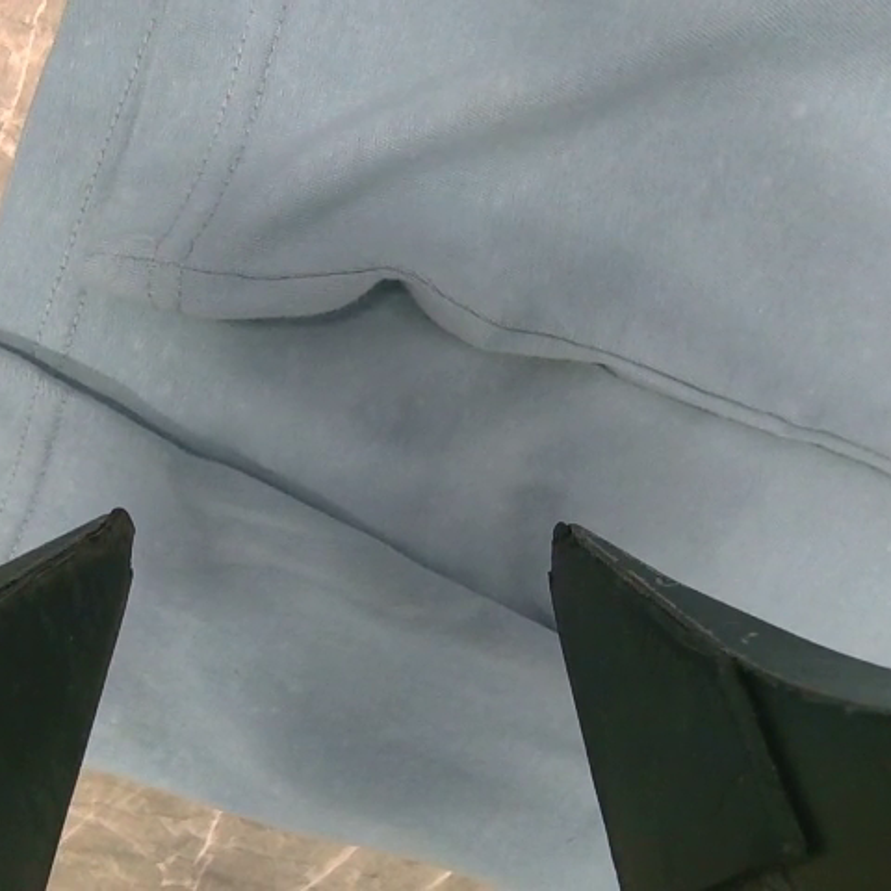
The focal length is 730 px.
Where is the cloth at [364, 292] left-right relative to the gripper fingers, and how far (millimetres)? A rough figure will do. Just the number. Use signs: + is right. 4
how far forward must the claw go to be level with the cloth
(in millimetres) A rough figure will do. Just the number. 56
